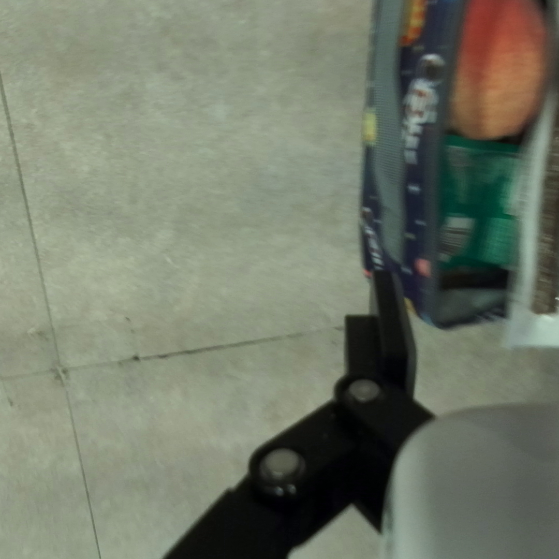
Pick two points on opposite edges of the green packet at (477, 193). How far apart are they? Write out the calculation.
Physical size: about 6.7 cm
Edges: (476, 268), (479, 140)
Size in pixels = sqrt((479 - 476)^2 + (268 - 140)^2) = 128 px
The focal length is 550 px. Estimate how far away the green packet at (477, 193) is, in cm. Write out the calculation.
Depth = focal length * physical size / size in pixels = 550 * 6.7 / 128 = 28.8 cm
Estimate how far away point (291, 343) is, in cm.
35.3
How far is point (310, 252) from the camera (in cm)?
33.3
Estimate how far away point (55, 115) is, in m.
0.263
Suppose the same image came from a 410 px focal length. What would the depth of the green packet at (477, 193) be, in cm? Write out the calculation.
Depth = focal length * physical size / size in pixels = 410 * 6.7 / 128 = 21.5 cm
